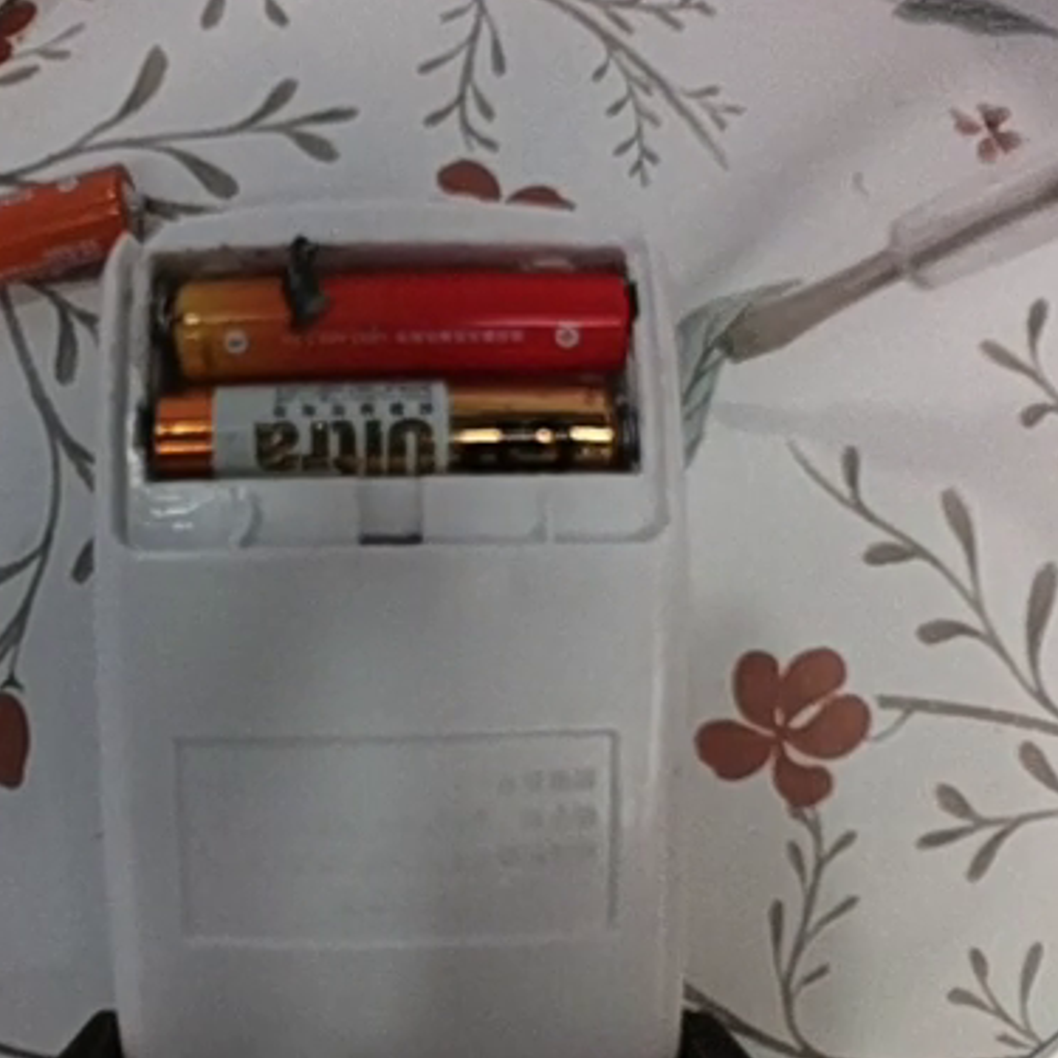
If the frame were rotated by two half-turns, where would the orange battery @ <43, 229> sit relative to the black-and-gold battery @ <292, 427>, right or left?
Left
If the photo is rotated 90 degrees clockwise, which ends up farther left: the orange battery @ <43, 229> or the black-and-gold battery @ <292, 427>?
The black-and-gold battery
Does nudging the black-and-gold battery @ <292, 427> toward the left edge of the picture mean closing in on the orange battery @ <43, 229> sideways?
Yes
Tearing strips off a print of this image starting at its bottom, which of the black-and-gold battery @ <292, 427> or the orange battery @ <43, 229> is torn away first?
The black-and-gold battery
